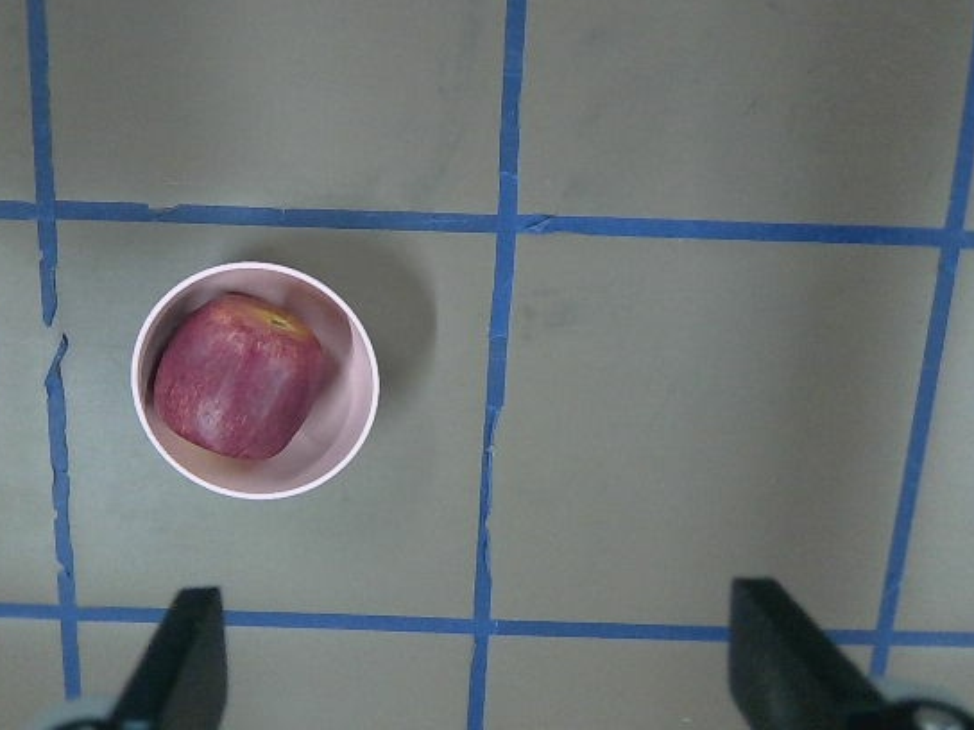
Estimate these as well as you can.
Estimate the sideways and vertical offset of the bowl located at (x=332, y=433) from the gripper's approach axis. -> It's 0.056 meters left and 0.040 meters down.
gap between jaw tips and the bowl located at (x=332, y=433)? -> Estimated at 0.285 meters.
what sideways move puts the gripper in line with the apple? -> I'd say 0.097 meters left.
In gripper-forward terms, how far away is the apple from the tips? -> Close to 0.236 meters.
